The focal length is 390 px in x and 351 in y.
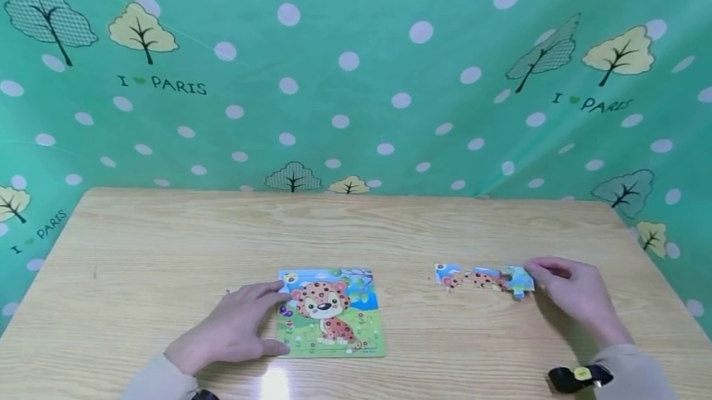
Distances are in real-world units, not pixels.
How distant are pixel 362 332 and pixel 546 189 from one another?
473 mm

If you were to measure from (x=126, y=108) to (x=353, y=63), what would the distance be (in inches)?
12.88

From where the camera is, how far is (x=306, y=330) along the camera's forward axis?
0.533 meters

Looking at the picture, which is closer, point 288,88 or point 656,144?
point 288,88

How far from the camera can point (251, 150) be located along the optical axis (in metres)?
0.612

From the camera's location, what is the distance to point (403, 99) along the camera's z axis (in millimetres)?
549

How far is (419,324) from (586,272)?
240 mm

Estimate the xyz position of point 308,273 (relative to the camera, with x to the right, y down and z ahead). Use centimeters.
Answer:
(-7.6, 12.9, 59.9)

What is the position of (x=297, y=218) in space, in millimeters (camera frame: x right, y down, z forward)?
(-106, 36, 682)

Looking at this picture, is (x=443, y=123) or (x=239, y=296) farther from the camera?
(x=443, y=123)

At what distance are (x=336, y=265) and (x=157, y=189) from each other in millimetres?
377

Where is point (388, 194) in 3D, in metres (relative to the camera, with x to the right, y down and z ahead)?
(0.059, -0.011, 0.752)

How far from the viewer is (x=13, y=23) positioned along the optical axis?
0.416 m

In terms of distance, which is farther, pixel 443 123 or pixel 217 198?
pixel 217 198

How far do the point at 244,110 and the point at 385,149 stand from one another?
0.759 ft

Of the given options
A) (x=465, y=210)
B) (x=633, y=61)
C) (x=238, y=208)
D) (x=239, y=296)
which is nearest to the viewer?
(x=239, y=296)

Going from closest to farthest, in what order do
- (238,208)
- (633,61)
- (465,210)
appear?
(633,61)
(238,208)
(465,210)

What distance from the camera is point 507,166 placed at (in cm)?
71.4

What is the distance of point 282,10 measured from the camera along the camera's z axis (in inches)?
17.54

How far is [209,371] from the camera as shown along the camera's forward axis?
47.0 cm

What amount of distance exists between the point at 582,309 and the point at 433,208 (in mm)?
287

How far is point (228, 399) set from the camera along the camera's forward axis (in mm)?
455

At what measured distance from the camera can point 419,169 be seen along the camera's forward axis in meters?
0.695
